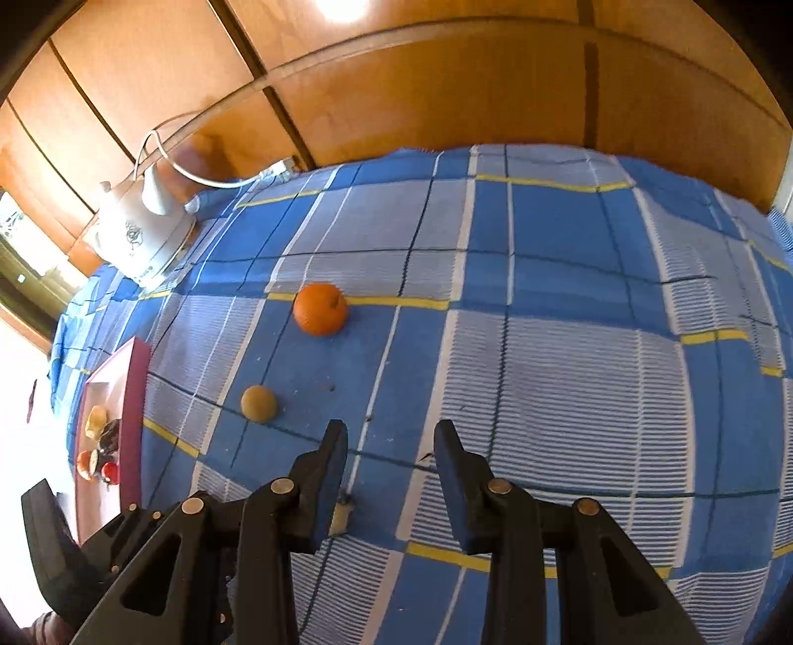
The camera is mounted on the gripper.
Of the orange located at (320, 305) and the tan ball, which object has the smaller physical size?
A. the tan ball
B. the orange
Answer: A. the tan ball
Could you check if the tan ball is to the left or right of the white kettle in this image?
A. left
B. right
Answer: B. right
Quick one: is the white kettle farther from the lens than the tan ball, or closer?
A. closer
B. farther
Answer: B. farther
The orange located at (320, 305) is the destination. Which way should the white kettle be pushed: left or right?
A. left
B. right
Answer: B. right
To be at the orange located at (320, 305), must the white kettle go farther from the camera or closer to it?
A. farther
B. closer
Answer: B. closer
